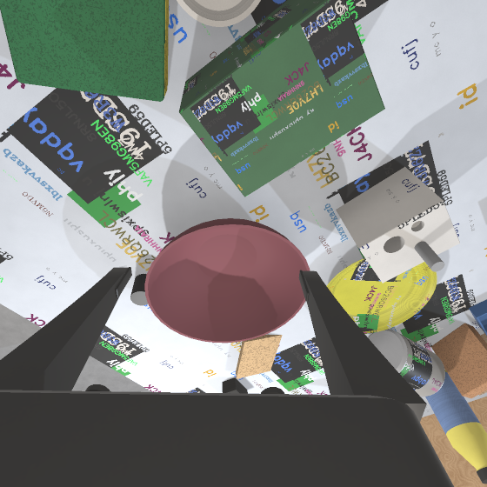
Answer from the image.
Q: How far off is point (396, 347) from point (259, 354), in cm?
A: 19.9
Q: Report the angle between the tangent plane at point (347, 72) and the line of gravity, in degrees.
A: 90
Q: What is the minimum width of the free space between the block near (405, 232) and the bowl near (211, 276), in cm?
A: 5.0
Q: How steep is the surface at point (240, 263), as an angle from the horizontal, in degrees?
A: 0
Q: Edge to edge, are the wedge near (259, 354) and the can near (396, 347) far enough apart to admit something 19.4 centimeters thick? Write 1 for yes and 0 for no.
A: 0
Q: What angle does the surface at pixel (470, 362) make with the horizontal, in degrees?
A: 90
